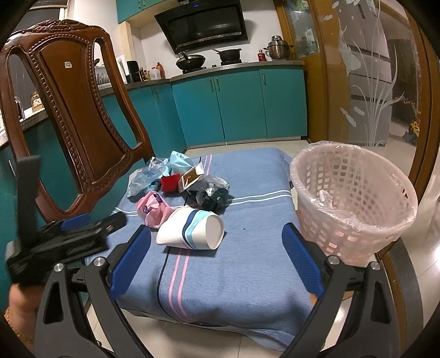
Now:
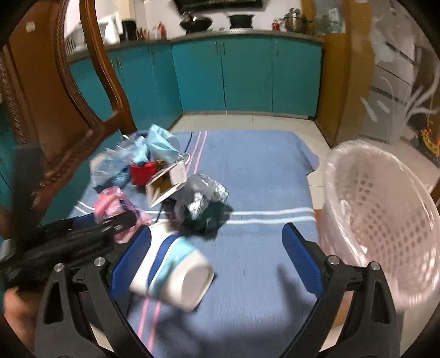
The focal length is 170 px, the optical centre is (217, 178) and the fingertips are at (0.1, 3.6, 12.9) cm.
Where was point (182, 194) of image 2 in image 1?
[201, 185]
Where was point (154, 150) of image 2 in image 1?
[175, 167]
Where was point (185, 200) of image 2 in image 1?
[203, 188]
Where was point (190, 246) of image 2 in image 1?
[208, 212]
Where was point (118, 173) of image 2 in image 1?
[148, 185]
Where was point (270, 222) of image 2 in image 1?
[259, 200]
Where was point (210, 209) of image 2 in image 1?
[219, 192]
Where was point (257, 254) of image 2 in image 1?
[252, 218]
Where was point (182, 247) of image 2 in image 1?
[203, 212]
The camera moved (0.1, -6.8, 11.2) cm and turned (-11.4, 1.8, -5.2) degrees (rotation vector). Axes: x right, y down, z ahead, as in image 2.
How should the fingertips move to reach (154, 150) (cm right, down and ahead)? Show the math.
Same point in image 1: (175, 167)
Lens distortion: small
Without the rotation = (175, 167) rotated by (11.4, -1.8, 5.2) degrees = (170, 128)
Parallax in y = 128 - 150 = -22 px
Pixels from centre = 128 - 178 = -50 px
Depth = (focal length * move down - pixels from centre * move ahead) / parallax = (170 * (-6.8) - (-50) * 11.2) / (-22) = (-1156 - (-560)) / (-22) = -596 / (-22) = 27.1 cm
Right of the camera: about -10.8 cm
Down from the camera: about -4.9 cm
Offset = (right, down, depth) - fingertips = (-10.8, -4.9, 27.1) - (0.1, 3.6, 12.9) = (-10.9, -8.5, 14.2) cm
Between the fingers? no
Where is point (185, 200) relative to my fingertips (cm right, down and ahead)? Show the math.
Same point in image 1: (203, 188)
Lens distortion: small
Without the rotation = (203, 188) rotated by (11.4, -1.8, 5.2) degrees = (198, 152)
Parallax in y = 152 - 200 = -48 px
Pixels from centre = 152 - 178 = -26 px
Depth = (focal length * move down - pixels from centre * move ahead) / parallax = (170 * (-6.8) - (-26) * 11.2) / (-48) = (-1156 - (-291.2)) / (-48) = -864.8 / (-48) = 18.0 cm
Right of the camera = (x - centre x) * depth / focal length = (185 - 217) * 18.0 / 170 = -3.4 cm
Down from the camera = (y - centre y) * depth / focal length = (200 - 178) * 18.0 / 170 = 2.3 cm
Offset = (right, down, depth) - fingertips = (-3.4, 2.3, 18.0) - (0.1, 3.6, 12.9) = (-3.5, -1.3, 5.1) cm
Between the fingers? no
